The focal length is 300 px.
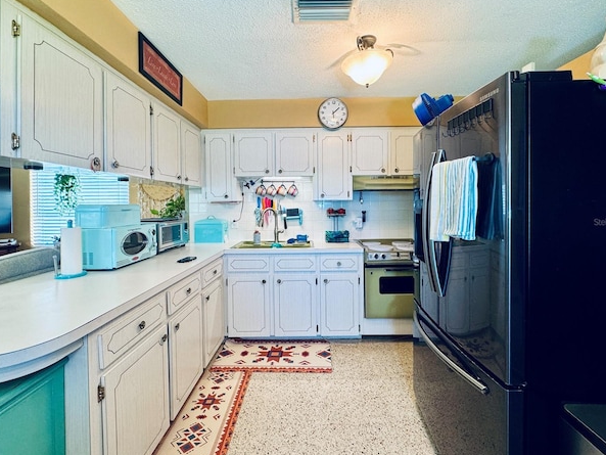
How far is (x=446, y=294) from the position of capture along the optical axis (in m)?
1.44

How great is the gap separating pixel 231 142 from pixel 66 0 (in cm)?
182

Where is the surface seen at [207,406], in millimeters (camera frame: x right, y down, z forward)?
(-632, 1189, 2012)

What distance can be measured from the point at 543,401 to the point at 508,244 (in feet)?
1.85

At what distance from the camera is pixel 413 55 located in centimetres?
217

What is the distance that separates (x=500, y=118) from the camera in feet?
3.38

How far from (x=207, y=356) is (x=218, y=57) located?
2278 millimetres

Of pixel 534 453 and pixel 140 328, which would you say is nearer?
pixel 534 453

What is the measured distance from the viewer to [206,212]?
135 inches

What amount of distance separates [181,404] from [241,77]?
2477mm

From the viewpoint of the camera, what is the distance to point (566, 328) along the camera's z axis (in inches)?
40.3

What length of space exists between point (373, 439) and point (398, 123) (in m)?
2.71

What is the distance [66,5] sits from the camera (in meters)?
1.33

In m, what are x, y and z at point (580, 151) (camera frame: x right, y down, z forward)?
(0.95, -0.26, 1.00)

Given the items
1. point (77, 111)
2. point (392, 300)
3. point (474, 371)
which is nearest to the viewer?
point (474, 371)

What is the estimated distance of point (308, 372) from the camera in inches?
94.2

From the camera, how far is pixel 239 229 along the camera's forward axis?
342cm

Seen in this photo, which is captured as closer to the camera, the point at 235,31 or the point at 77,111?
the point at 77,111

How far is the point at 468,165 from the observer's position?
1127 millimetres

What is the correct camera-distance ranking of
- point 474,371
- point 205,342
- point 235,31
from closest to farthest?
point 474,371
point 235,31
point 205,342

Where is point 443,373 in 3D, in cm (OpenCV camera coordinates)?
(69, 72, 148)

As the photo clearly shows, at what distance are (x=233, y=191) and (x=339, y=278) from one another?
1426 mm

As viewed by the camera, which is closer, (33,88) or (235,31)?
(33,88)
